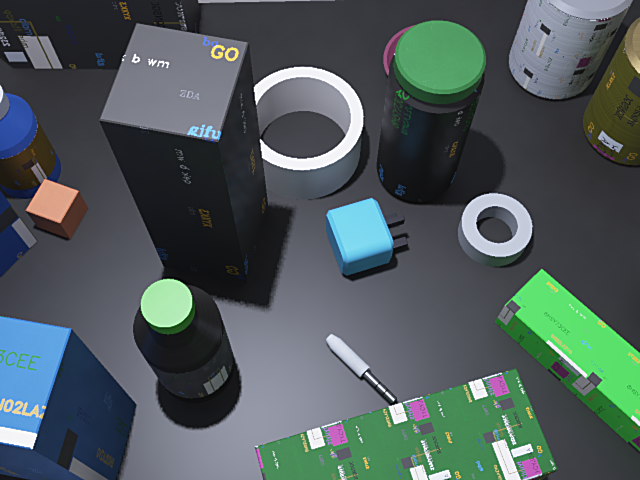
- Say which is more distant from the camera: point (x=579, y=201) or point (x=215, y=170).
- Point (x=579, y=201) lies farther out.
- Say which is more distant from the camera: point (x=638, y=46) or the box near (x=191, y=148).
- Point (x=638, y=46) lies farther out.
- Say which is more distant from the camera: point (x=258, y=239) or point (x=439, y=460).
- Point (x=258, y=239) lies farther out.
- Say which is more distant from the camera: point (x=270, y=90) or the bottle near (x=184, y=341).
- Point (x=270, y=90) lies farther out.
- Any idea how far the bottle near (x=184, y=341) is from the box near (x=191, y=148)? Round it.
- Roughly 5 inches in a straight line.
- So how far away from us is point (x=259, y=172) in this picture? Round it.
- Somewhere near 23 inches.
